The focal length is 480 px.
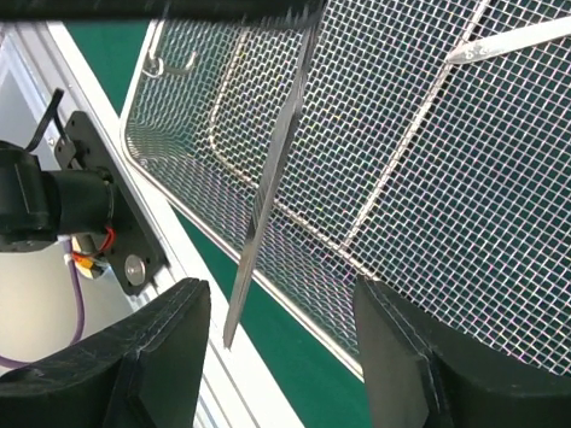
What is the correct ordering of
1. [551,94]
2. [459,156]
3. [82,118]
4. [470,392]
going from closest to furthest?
[470,392], [551,94], [459,156], [82,118]

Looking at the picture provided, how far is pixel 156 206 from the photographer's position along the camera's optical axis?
43.7 centimetres

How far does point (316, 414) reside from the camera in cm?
34.6

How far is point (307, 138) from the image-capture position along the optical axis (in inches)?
13.17

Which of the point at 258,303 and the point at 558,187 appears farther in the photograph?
the point at 258,303

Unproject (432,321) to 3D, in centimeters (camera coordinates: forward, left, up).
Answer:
(10.2, -3.2, -2.3)

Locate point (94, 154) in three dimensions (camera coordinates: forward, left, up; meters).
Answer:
(0.477, 0.192, 0.059)

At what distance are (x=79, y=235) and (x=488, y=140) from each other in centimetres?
38.7

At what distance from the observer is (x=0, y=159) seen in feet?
1.219

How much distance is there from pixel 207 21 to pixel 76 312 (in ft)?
1.715

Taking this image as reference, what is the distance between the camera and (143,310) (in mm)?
110

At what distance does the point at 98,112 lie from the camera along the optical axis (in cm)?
47.2

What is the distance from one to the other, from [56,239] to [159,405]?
0.367m

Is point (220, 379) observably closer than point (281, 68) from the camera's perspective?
No

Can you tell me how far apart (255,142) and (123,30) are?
19.1 cm

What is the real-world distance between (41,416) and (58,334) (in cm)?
57.5

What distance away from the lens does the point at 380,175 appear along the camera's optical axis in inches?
11.84

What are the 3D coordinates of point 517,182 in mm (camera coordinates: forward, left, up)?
(255, -124, 17)

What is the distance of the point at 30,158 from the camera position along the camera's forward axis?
0.399m

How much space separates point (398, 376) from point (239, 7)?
0.244 feet

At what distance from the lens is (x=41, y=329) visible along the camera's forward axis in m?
0.580

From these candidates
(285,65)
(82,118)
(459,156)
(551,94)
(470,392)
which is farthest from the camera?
(82,118)

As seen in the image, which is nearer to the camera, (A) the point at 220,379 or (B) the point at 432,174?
(B) the point at 432,174
